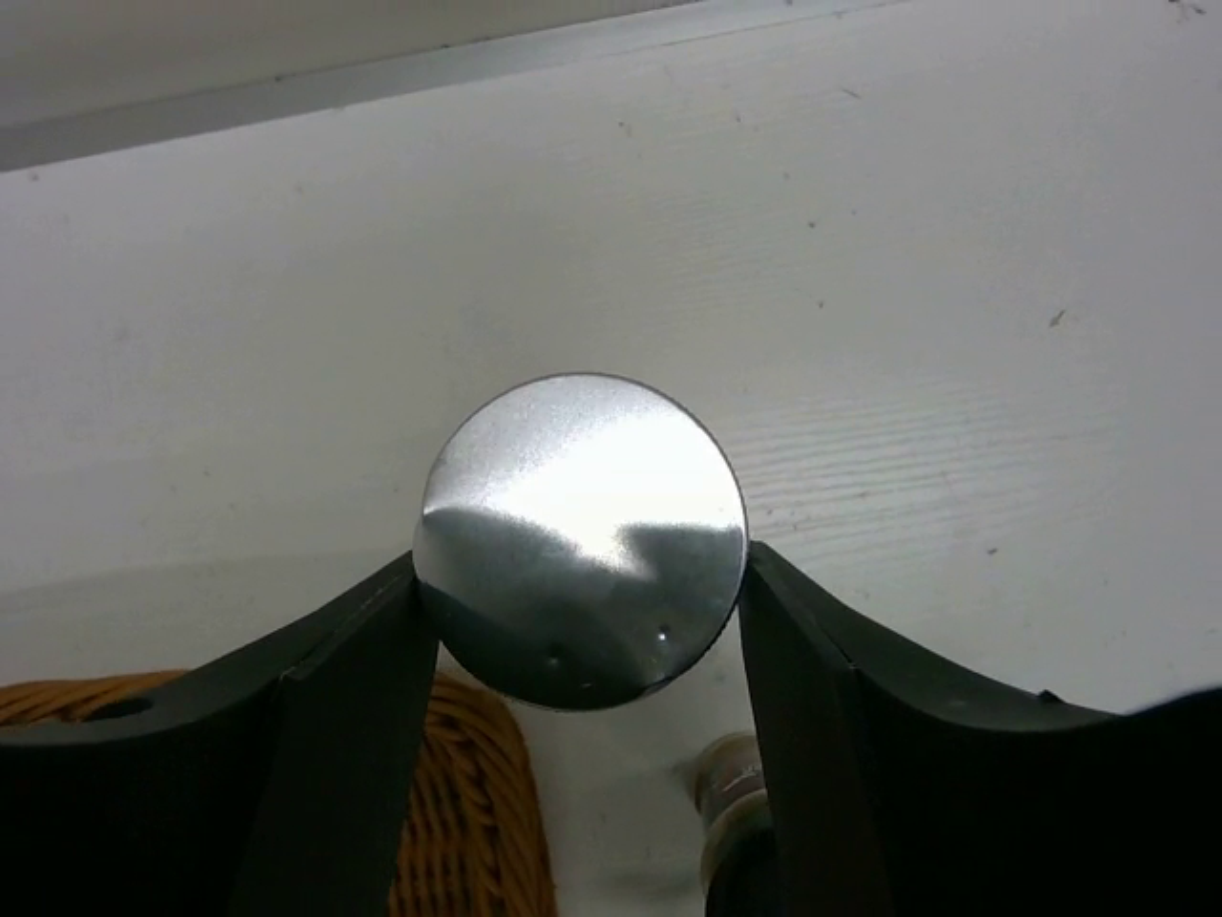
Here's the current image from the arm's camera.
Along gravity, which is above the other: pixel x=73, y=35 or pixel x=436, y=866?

pixel x=436, y=866

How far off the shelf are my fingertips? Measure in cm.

12.5

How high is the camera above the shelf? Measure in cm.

27.5

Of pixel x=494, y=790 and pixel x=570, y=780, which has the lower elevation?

pixel x=570, y=780

